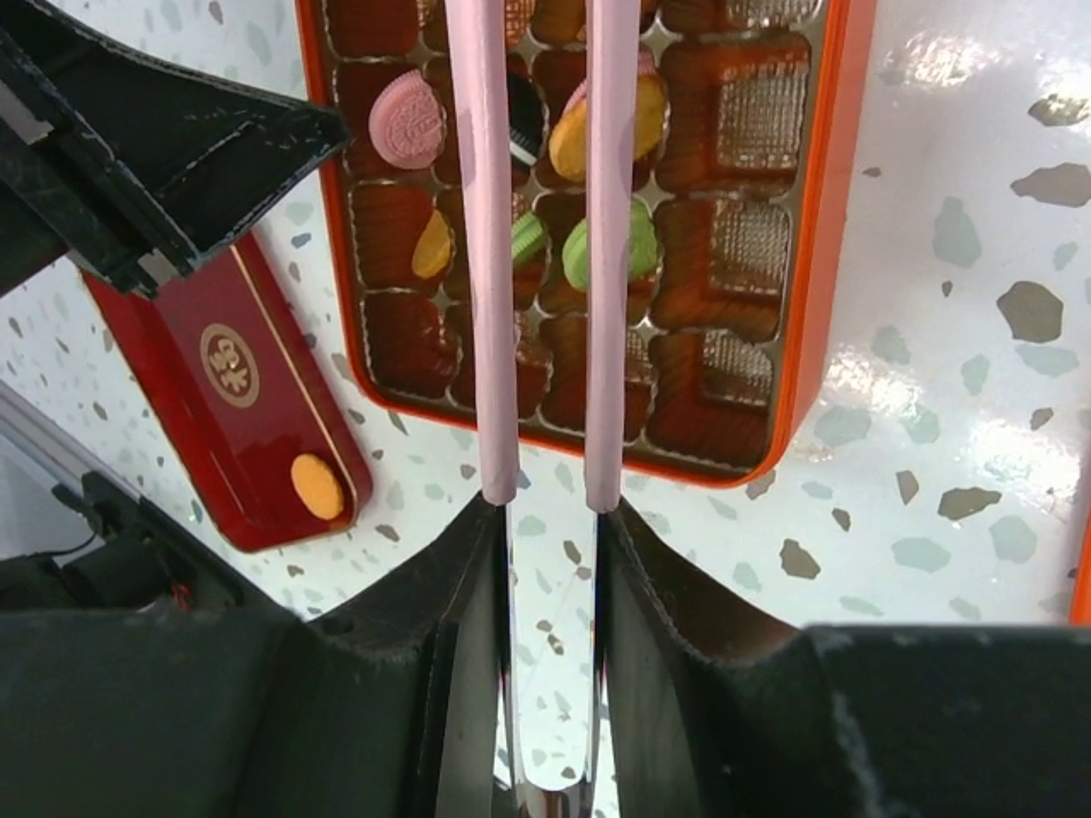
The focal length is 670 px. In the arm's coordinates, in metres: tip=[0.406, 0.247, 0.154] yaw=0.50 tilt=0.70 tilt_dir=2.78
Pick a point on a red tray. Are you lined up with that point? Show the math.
Red tray: at (222, 362)
Where the gripper would land if lowered vertically: (693, 382)
Error right in the picture ~ -0.326 m
Error up in the picture ~ -0.049 m (measured in the arm's xy plane; from this camera angle, the point appears above the landing spot)
Picture right, in the arm's axes = (cos(yaw), sin(yaw)) = (cos(0.50), sin(0.50)) = (0.878, 0.479)
Picture up, in the arm's axes = (-sin(yaw), cos(yaw)) = (-0.479, 0.878)
Move = error right * picture right + error up * picture up = -0.326 * (0.878, 0.479) + (-0.049) * (-0.479, 0.878) = (-0.263, -0.199) m
Goal = tip + move = (0.406, 0.247) + (-0.263, -0.199) = (0.143, 0.048) m
Distance to move = sqrt((-0.263)**2 + (-0.199)**2) = 0.330 m
Lined up (within 0.02 m)? 0.330 >= 0.02, so no
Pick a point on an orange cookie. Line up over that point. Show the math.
Orange cookie: at (316, 484)
Where the gripper would land if lowered vertically: (693, 382)
Error right in the picture ~ -0.246 m
Error up in the picture ~ -0.114 m
Picture right, in the arm's axes = (cos(yaw), sin(yaw)) = (cos(0.50), sin(0.50)) = (0.878, 0.479)
Picture up, in the arm's axes = (-sin(yaw), cos(yaw)) = (-0.479, 0.878)
Move = error right * picture right + error up * picture up = -0.246 * (0.878, 0.479) + (-0.114) * (-0.479, 0.878) = (-0.161, -0.218) m
Goal = tip + move = (0.406, 0.247) + (-0.161, -0.218) = (0.245, 0.029) m
Distance to move = sqrt((-0.161)**2 + (-0.218)**2) = 0.271 m
Lined up to begin with (within 0.02 m)? 0.271 >= 0.02, so no
